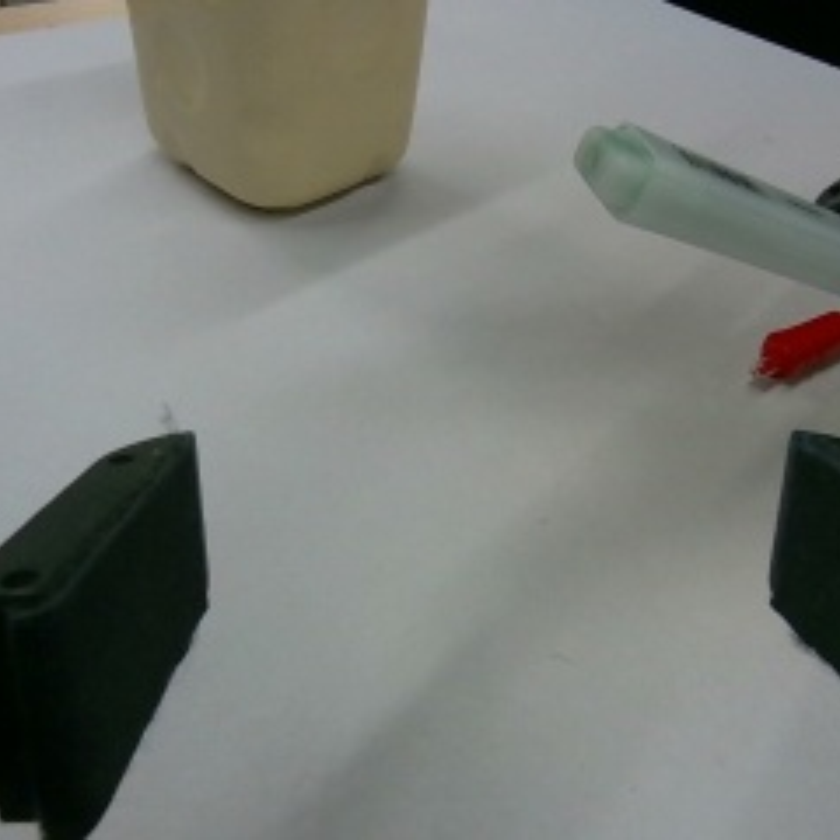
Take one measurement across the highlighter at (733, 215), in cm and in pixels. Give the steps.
Physical size ≈ 1.7 cm
Endpoints: (718, 251), (750, 177)
Apparent size = √((750 - 718)² + (251 - 177)²) = 81 px
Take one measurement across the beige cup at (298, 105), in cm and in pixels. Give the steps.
Physical size ≈ 9.7 cm
Endpoints: (145, 105), (411, 105)
Apparent size = 411 - 145 = 266 px
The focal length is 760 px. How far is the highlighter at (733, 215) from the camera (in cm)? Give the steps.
Depth = focal length × physical size / apparent size = 760 × 1.7 / 81 = 16.0 cm
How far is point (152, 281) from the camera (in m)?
0.244
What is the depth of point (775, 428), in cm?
23.2
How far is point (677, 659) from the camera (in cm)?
17.1
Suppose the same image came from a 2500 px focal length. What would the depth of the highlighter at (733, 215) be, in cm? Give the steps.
Depth = focal length × physical size / apparent size = 2500 × 1.7 / 81 = 52.5 cm
